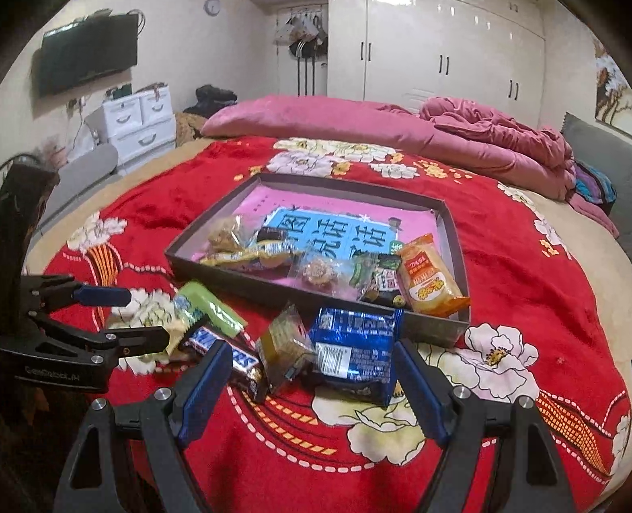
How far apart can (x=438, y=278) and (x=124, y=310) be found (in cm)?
30.2

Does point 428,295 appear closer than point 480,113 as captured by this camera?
Yes

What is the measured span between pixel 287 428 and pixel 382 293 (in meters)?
0.130

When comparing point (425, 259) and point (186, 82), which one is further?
point (186, 82)

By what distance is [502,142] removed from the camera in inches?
23.64

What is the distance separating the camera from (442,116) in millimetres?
664

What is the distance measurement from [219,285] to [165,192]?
0.309 m

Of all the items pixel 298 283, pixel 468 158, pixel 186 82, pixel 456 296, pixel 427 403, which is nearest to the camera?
pixel 427 403

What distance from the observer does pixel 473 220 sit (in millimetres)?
325

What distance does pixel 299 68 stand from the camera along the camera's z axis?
2614mm

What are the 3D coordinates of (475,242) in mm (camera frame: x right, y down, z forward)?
(217, -23, 286)

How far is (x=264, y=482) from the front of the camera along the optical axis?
0.333ft

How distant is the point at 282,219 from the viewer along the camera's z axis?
1.080ft

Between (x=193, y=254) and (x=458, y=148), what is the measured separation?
71.9cm

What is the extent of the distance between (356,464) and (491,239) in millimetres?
330

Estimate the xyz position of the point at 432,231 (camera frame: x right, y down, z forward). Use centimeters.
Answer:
(15.6, -3.5, 30.5)

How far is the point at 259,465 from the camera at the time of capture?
111 millimetres

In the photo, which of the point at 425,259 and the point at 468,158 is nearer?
the point at 425,259

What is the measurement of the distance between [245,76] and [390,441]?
3274 mm

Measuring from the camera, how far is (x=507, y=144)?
0.603 metres

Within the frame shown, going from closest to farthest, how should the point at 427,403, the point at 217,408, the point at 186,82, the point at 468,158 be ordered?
the point at 427,403
the point at 217,408
the point at 468,158
the point at 186,82

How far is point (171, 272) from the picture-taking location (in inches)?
9.61

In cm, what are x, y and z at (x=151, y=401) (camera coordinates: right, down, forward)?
(-5.6, 4.8, 5.9)
